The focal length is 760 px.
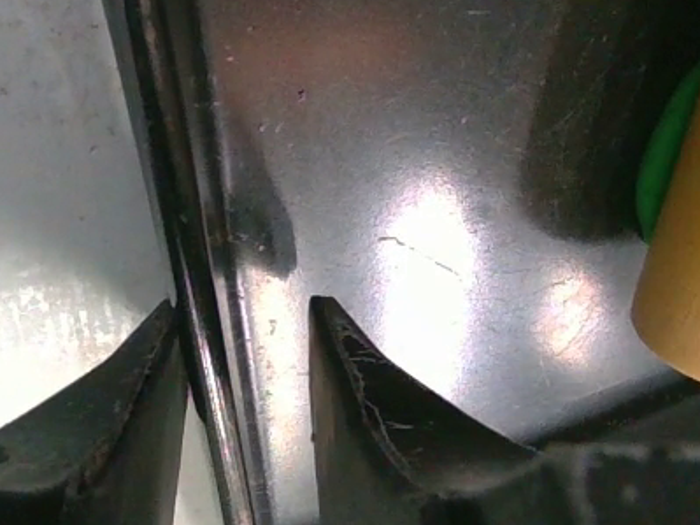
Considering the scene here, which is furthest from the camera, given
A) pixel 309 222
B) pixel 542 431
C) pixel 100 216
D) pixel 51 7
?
pixel 542 431

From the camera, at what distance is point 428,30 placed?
0.444 feet

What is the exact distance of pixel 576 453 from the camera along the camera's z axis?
37 mm

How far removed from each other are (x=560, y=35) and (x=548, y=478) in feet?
0.423

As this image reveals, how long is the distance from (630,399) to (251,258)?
16.1 cm

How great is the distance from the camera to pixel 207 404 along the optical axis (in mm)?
155

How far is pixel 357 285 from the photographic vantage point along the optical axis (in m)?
0.167

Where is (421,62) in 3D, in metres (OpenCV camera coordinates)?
(0.013, -0.037, 0.138)

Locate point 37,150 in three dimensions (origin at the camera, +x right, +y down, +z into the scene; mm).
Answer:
(-50, -18, 115)

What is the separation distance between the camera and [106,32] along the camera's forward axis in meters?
0.108

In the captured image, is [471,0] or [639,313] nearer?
[471,0]

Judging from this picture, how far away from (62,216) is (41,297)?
18 millimetres

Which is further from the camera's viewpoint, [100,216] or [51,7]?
[100,216]

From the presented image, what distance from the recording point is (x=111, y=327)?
144 mm

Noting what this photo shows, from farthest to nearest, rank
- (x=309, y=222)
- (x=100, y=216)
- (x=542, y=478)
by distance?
(x=309, y=222), (x=100, y=216), (x=542, y=478)

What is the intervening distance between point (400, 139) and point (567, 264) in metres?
0.071

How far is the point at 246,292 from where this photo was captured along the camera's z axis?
0.504ft

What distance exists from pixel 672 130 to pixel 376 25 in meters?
0.080

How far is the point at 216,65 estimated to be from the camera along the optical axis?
0.120 meters

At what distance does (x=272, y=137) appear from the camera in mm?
134

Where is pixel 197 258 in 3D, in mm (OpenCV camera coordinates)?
(-28, -1, 137)

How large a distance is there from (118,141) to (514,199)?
9.2 centimetres
